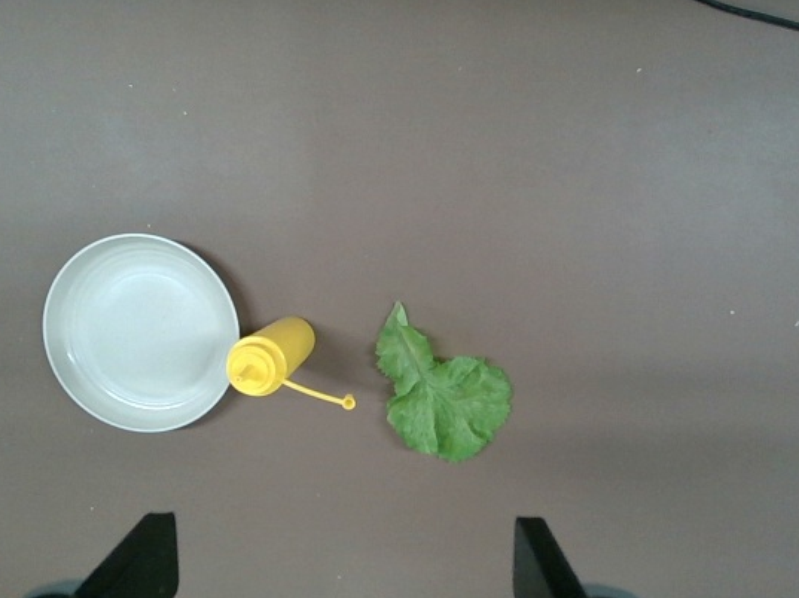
Question: Give me the depth of the yellow squeeze bottle at (264, 359). Give it in cm. Return JSON.
Answer: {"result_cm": 43.7}

Question: The gripper needs to line up with the yellow squeeze bottle at (264, 359); what side-to-side move does that take? Give it in cm. Return JSON. Use signs: + is right.
Answer: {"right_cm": -8.1}

Question: Left of the end effector or right of it, where's the lettuce leaf at (450, 406)? Return JSON.
Answer: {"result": "right"}

Question: How far in the gripper's pointing direction does the lettuce leaf at (450, 406) lie beyond the fingertips? Give it in cm. Return JSON.
Answer: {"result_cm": 40.3}

